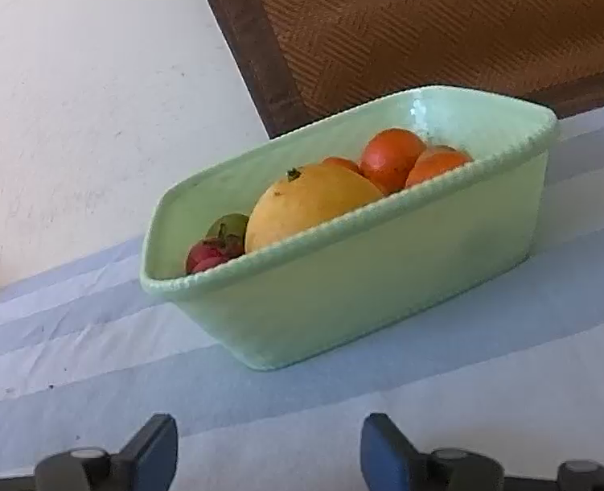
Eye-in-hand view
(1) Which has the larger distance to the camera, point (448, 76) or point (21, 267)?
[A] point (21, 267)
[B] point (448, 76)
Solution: A
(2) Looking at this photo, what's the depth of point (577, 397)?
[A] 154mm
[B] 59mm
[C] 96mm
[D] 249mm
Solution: A
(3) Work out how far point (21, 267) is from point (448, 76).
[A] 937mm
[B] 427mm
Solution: B
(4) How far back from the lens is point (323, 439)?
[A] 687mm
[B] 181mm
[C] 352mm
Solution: B
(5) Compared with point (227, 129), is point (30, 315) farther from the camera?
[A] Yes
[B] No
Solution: B
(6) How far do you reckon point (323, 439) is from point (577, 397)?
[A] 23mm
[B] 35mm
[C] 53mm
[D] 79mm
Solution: D
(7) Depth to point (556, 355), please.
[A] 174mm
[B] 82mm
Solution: A
